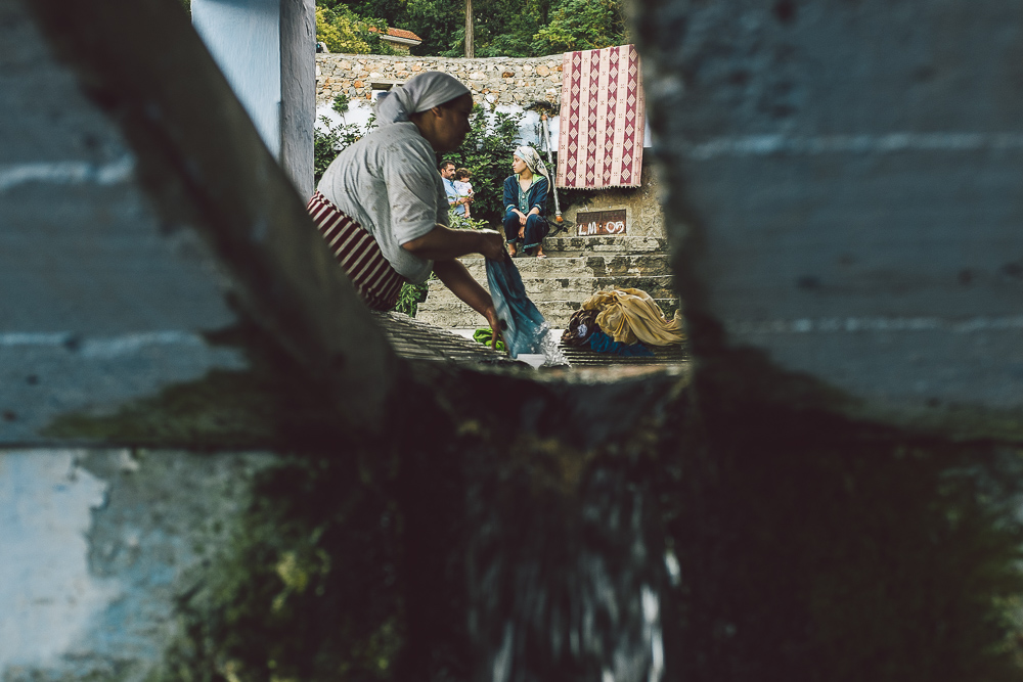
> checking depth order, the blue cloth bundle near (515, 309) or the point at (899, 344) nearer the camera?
the point at (899, 344)
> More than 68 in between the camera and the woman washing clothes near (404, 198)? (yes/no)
yes
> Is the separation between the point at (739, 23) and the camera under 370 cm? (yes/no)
yes
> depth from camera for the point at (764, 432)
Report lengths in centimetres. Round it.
215 cm
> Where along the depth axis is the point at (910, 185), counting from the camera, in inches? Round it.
73 in
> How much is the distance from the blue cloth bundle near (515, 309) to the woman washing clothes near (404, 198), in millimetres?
646 mm
